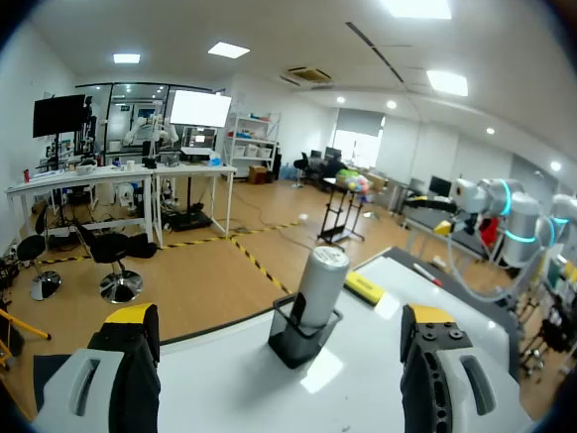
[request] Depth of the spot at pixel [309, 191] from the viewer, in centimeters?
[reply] ~495.1 centimeters
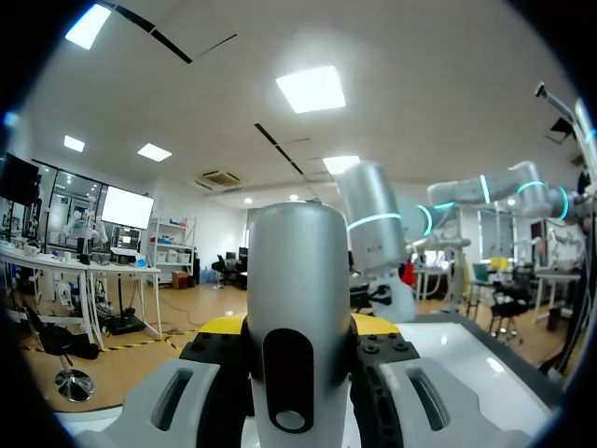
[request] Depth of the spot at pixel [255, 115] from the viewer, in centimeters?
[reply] ~210.9 centimeters
